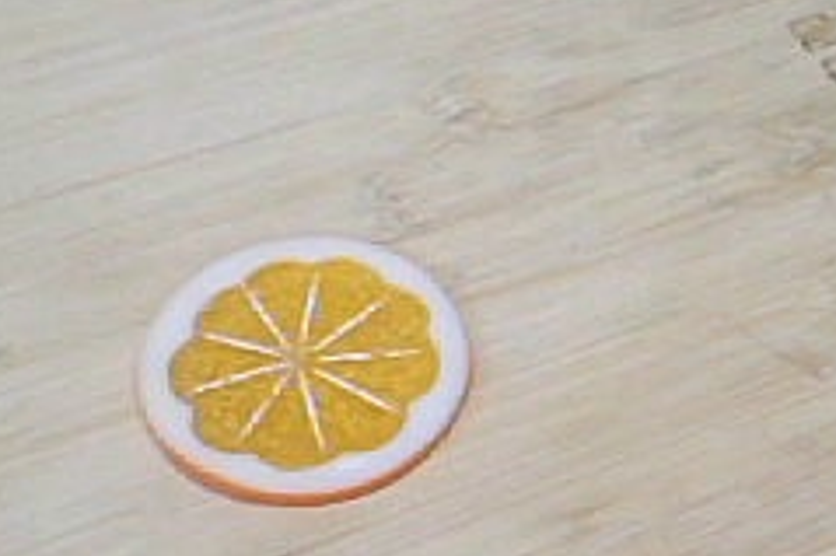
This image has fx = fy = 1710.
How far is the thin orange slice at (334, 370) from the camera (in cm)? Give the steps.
Physical span: about 5.6 cm
Opposite edges: (141, 370), (466, 370)
Span in pixels = 466 - 141 = 325 px
Depth = focal length * physical span / span in pixels = 1710 * 5.6 / 325 = 29.5 cm
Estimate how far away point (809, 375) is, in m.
0.314
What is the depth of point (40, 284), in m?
0.313
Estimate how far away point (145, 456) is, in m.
0.293
